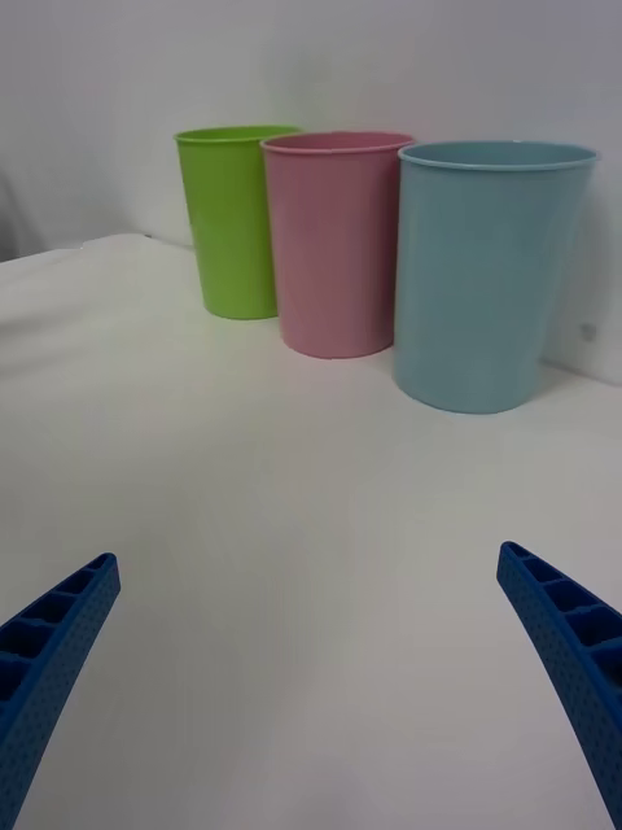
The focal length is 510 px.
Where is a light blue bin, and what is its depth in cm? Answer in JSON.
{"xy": [485, 284], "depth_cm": 42.2}
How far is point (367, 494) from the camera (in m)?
0.407
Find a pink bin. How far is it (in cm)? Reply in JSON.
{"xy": [334, 248], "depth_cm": 52.2}
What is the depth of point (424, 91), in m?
0.542
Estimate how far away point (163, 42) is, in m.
0.782
